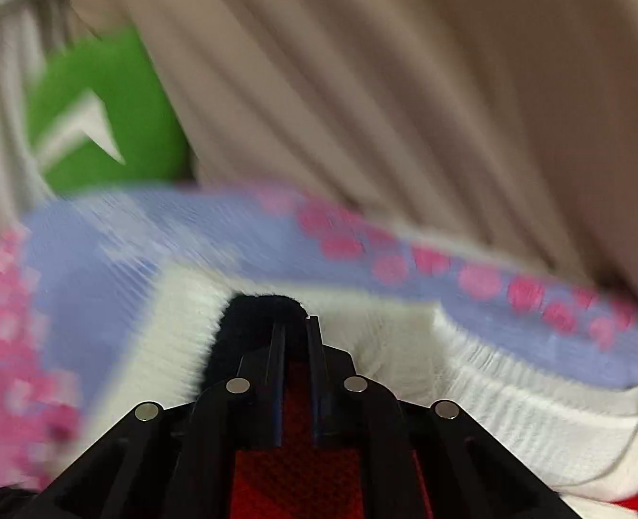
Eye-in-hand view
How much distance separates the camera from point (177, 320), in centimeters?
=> 15.1 centimeters
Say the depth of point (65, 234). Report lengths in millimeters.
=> 244 millimeters
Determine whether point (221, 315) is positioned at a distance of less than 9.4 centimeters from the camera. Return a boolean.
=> False
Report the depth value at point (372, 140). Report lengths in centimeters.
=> 24.2 centimeters
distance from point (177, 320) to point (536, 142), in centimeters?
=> 26.2 centimeters
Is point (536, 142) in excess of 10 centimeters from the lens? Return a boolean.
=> True
